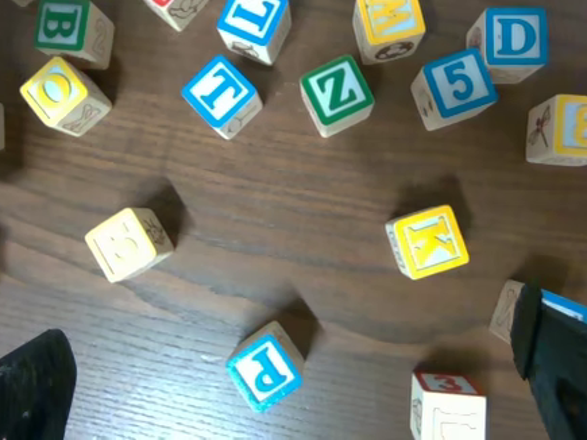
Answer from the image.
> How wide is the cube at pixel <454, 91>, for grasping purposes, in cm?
approximately 3.9 centimetres
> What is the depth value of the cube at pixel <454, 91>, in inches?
approximately 8.6 inches
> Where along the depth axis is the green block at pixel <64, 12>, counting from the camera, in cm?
approximately 24.0 centimetres
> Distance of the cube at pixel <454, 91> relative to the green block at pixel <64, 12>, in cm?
approximately 21.3 centimetres
